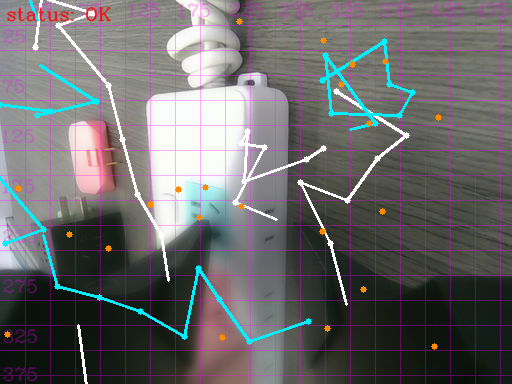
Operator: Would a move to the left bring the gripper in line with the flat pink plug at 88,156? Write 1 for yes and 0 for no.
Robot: 1
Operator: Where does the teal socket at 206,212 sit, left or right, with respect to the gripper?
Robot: Left.
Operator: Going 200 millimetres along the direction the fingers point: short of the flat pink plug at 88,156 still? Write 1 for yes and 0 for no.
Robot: 0
